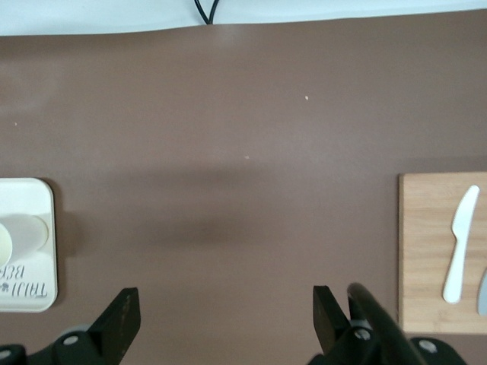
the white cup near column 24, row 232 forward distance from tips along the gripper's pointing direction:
0.268 m
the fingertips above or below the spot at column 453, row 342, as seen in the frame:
above
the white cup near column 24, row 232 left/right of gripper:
left
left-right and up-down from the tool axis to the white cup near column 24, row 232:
left: 0.314 m and down: 0.043 m
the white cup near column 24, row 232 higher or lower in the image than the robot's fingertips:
higher
